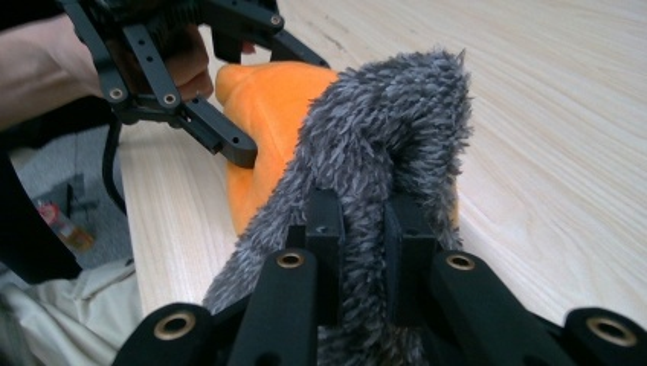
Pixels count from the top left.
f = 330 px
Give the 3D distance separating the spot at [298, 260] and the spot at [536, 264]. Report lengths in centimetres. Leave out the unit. 18.6
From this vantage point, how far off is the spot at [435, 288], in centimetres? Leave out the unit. 6.5
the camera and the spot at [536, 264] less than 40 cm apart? Yes.
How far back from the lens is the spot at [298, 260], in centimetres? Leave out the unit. 6.8
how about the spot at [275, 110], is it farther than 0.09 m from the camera Yes.
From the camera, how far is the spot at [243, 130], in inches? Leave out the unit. 6.3
